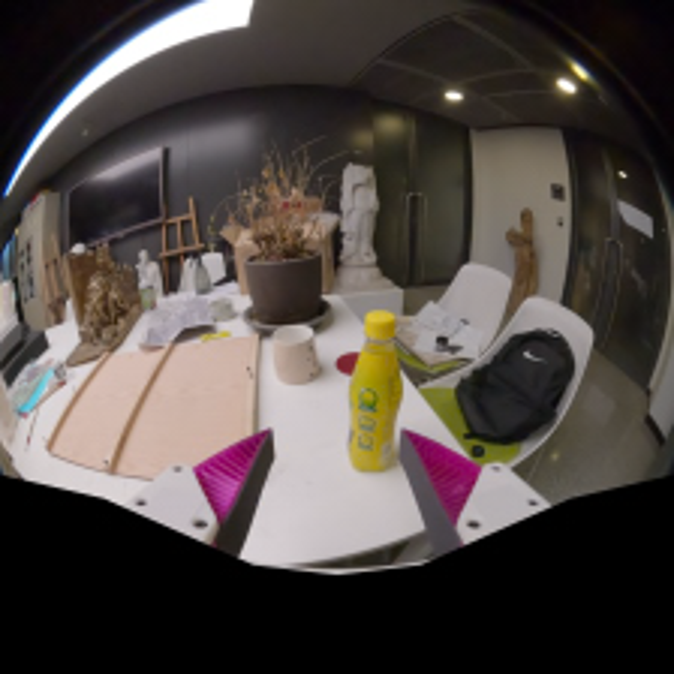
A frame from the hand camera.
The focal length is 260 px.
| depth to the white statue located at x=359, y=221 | 92 inches |
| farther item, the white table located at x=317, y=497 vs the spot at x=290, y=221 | The spot at x=290, y=221 |
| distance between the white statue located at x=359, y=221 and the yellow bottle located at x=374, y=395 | 93 inches |
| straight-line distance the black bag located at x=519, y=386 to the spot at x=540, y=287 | 114 inches |
